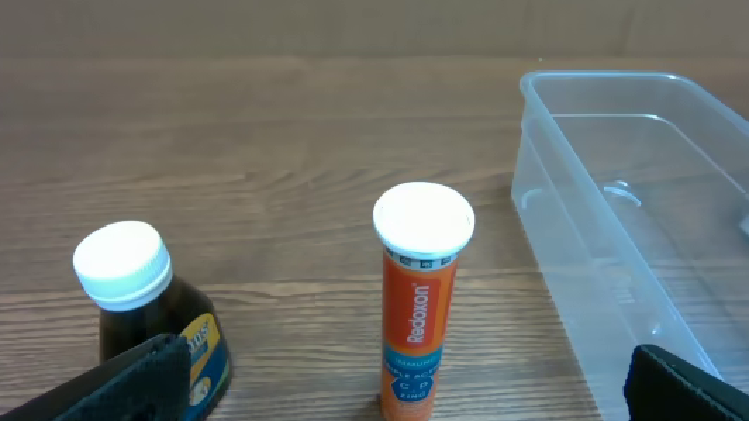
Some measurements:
(1) What direction should the gripper shift laterally to get farther from the white cap near (121, 259)?
a. left
b. right
Solution: b.
(2) Does the claw lie to the left of the container near (676, 214) here?
a. No
b. Yes
Solution: b.
(3) Where is the container near (676, 214) vertically in the frame compared to the bottle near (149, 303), up or down?
a. up
b. down
Solution: a.
(4) To back off from the bottle, should the gripper slide right or left?
a. right
b. left
Solution: a.
(5) Would a 10 cm advance along the gripper axis move the fingertips beyond the level of the container near (676, 214)?
a. No
b. Yes
Solution: a.
(6) Can you tell me whether moving the gripper 10 cm forward would bring its fingertips beyond the bottle?
a. Yes
b. No
Solution: a.
(7) The container near (676, 214) stays put while the white cap near (121, 259) is moved to it. Is that move closer to the camera or farther from the camera?
a. closer
b. farther
Solution: b.
